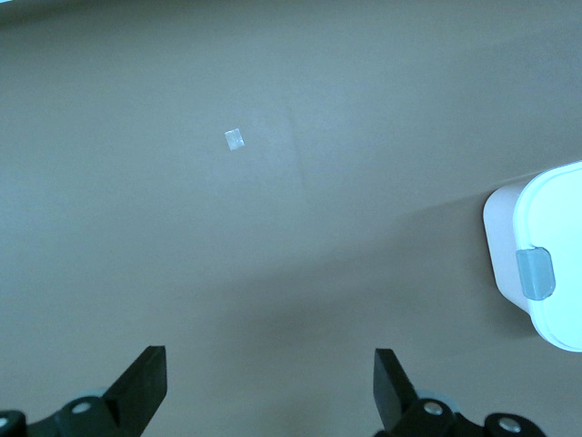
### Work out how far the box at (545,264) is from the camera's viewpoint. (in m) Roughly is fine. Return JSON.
{"estimate_m": 0.43}

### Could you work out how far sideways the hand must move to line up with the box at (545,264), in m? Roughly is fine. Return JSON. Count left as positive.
{"left_m": -0.32}

